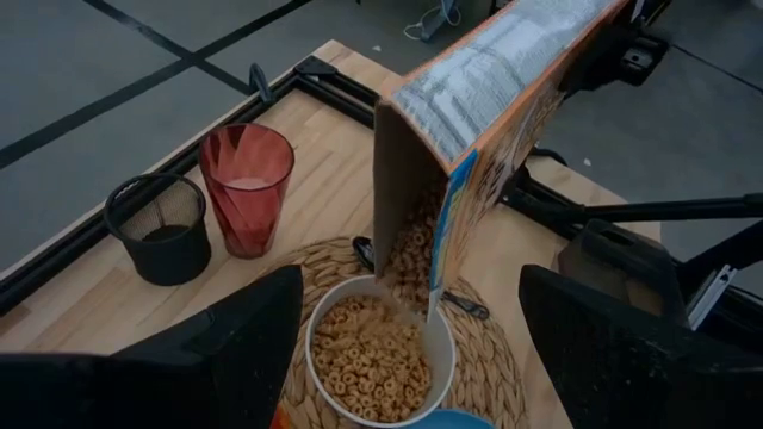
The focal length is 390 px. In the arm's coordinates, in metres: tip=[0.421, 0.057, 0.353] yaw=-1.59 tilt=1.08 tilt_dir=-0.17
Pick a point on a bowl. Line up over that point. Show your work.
Bowl: at (379, 356)
Where the gripper would land: below the image
Offset right in the image ≈ 0.067 m
Offset up in the image ≈ 0.094 m
Image right, in the arm's axes = (cos(yaw), sin(yaw)) = (cos(-1.59), sin(-1.59)) = (-0.019, -1.000)
Image up, in the arm's axes = (-sin(yaw), cos(yaw)) = (1.000, -0.019)
Move = offset right * image right + offset up * image up = 0.067 * (-0.019, -1.000) + 0.094 * (1.000, -0.019) = (0.093, -0.069) m
Target = tip + move = (0.421, 0.057) + (0.093, -0.069) = (0.514, -0.012) m
Distance to move = sqrt(0.093^2 + (-0.069)^2) = 0.116 m
Lined up before the move (within 0.02 m)? 0.116 >= 0.02, so no
